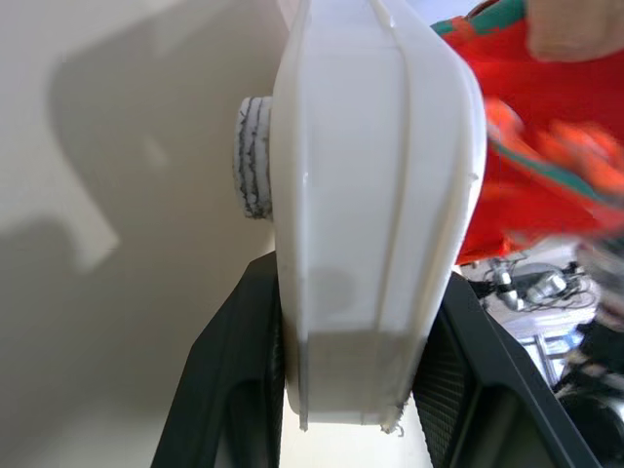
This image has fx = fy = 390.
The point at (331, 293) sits 6.1 centimeters from the camera.
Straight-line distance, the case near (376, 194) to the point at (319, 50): 2.6 centimeters.
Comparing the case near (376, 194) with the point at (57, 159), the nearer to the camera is the case near (376, 194).
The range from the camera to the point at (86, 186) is 8.4 centimeters.
